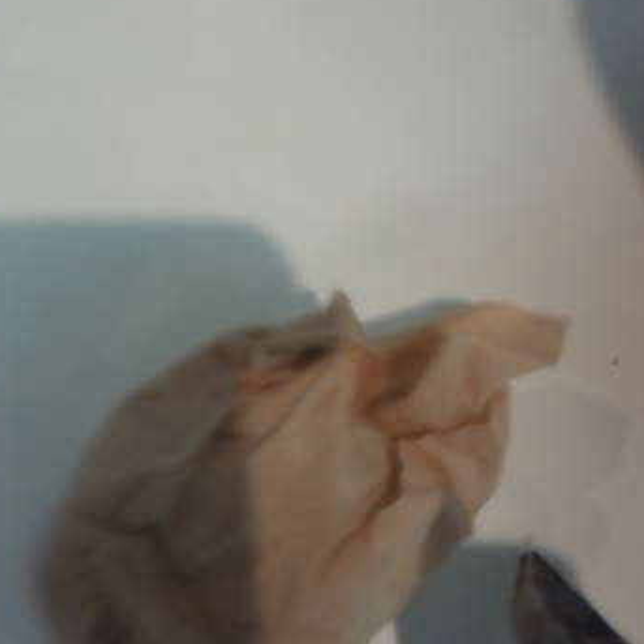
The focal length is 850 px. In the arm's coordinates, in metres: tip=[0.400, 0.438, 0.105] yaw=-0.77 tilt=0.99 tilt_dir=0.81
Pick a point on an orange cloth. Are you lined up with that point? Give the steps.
Orange cloth: pixel (265, 504)
Going straight down, the gripper lands at: (193, 570)
Offset right in the picture ≈ 0.009 m
Offset up in the picture ≈ 0.009 m
Picture right, in the arm's axes = (cos(yaw), sin(yaw)) = (cos(-0.77), sin(-0.77)) = (0.718, -0.696)
Picture up, in the arm's axes = (-sin(yaw), cos(yaw)) = (0.696, 0.718)
Move = offset right · picture right + offset up · picture up = 0.009 · (0.718, -0.696) + 0.009 · (0.696, 0.718) = (0.013, 0.000) m
Goal = tip + move = (0.400, 0.438) + (0.013, 0.000) = (0.413, 0.438) m
Distance to move = √(0.013² + 0.000²) = 0.013 m
Lined up (within 0.02 m)? 0.013 < 0.02, so yes
